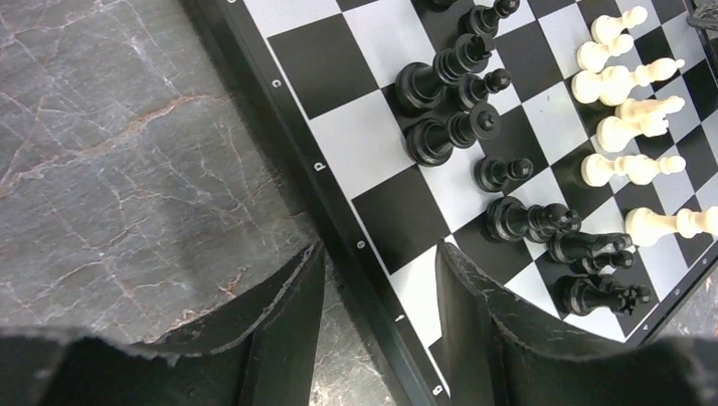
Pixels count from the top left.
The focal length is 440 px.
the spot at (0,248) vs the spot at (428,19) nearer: The spot at (0,248).
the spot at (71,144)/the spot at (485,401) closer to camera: The spot at (485,401).
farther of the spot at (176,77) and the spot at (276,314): The spot at (176,77).
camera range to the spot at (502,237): 0.176m.
